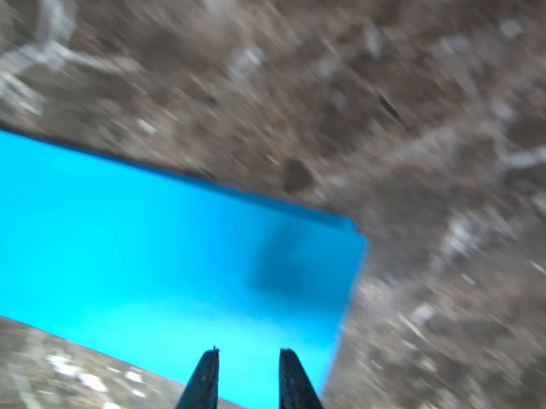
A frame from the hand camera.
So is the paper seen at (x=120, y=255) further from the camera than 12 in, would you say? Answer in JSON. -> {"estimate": false}
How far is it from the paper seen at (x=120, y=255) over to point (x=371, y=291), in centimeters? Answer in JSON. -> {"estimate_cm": 13.6}
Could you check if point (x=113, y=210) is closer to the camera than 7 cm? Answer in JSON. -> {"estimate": false}
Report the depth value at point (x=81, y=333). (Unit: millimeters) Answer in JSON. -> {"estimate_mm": 142}
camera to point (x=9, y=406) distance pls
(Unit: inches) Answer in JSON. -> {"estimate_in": 5.9}
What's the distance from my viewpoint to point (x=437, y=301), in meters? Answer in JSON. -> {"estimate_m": 0.138}
